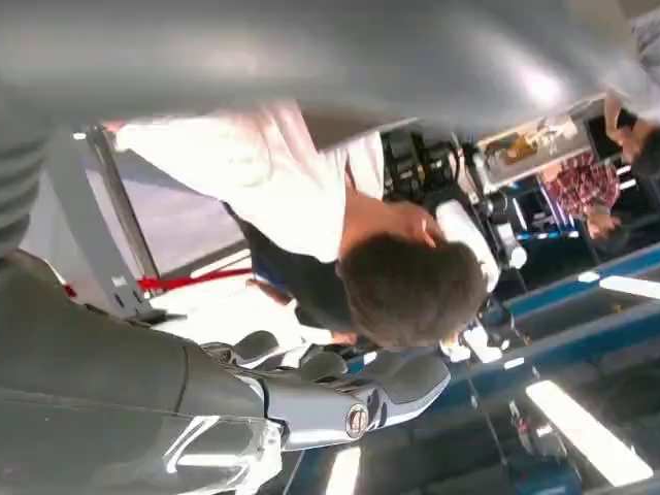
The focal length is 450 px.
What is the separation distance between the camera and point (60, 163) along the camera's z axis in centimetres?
144.5

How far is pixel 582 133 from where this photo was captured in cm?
251.8

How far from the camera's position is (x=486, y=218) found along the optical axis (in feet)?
6.957

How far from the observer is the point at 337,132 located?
32.2 cm
